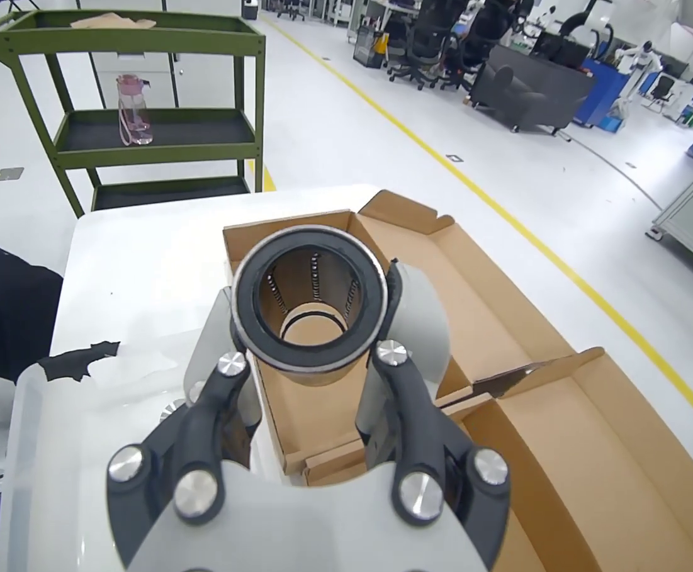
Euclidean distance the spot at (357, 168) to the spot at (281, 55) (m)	2.6
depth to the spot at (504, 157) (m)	2.5
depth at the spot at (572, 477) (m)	0.3
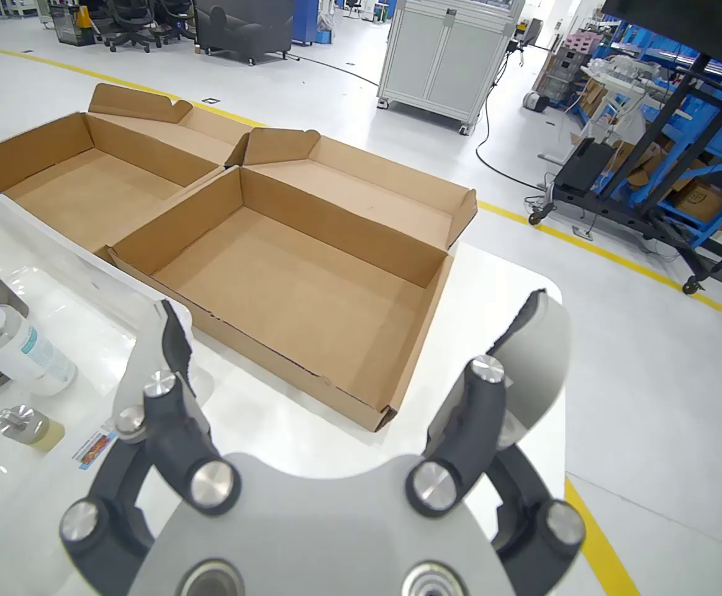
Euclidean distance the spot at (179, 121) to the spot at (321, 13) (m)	4.5
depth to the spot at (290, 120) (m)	2.0
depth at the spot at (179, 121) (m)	0.6
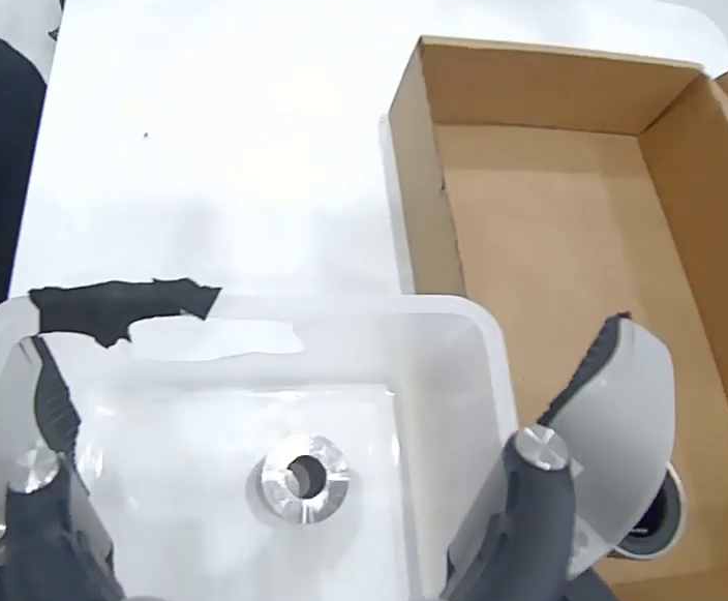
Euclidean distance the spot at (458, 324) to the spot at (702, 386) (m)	0.2
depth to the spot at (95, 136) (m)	0.3
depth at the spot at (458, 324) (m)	0.2
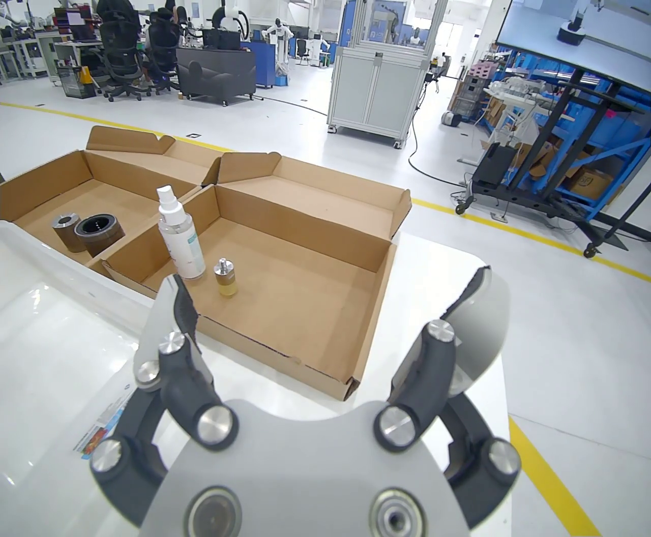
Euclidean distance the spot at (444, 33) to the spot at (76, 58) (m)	6.2
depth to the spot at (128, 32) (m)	2.8
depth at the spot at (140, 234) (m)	0.3
